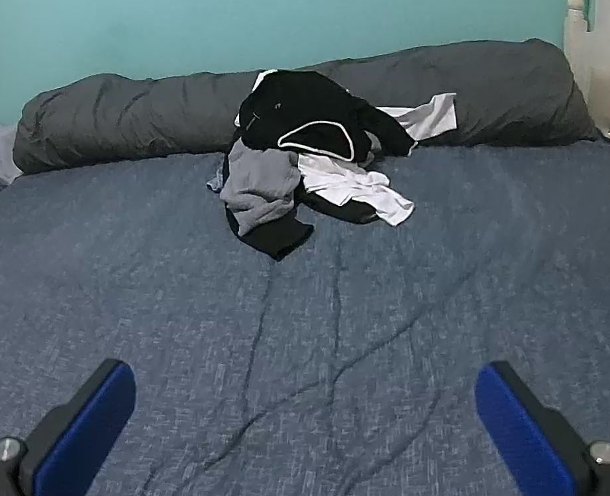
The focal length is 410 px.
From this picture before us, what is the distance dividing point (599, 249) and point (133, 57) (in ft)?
4.998

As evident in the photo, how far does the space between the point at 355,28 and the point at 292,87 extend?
456 mm

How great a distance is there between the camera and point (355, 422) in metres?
0.452

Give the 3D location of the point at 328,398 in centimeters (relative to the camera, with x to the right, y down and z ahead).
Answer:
(2.9, 18.6, 47.8)

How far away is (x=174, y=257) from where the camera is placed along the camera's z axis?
2.422 ft

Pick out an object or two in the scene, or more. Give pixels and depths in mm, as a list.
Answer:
- blue-grey heathered bed sheet [342, 323]: 578 mm

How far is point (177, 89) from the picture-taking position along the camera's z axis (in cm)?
113.8

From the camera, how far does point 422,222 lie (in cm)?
77.1

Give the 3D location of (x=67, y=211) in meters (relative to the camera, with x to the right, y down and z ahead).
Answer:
(-0.615, -0.094, 0.927)

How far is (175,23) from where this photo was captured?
1.210 m

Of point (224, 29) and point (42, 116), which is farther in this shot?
point (224, 29)

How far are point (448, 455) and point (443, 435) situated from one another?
0.028 metres

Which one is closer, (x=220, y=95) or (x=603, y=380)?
(x=603, y=380)

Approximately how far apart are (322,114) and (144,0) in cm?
86.7

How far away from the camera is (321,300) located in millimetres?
621

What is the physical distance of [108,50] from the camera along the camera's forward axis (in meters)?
1.264

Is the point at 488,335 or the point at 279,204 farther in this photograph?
the point at 279,204

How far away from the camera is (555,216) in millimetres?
731
